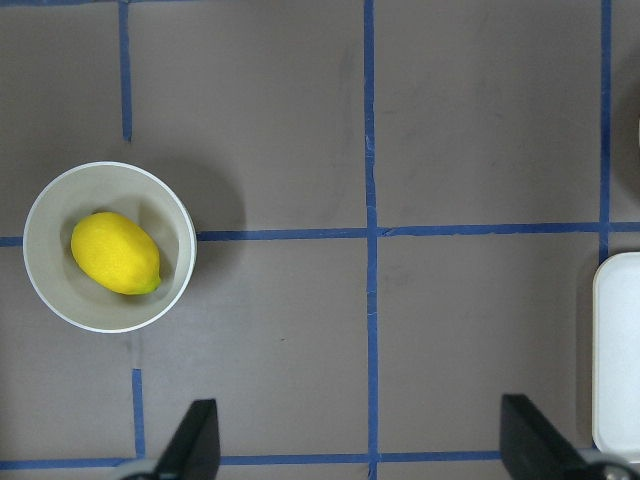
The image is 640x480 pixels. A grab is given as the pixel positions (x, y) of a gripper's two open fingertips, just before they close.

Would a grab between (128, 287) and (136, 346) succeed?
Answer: Yes

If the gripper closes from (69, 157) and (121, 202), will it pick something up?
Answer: No

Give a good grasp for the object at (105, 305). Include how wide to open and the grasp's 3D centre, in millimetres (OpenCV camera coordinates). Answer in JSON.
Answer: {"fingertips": [[125, 154], [126, 209]], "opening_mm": 51, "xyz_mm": [-182, -54, 431]}

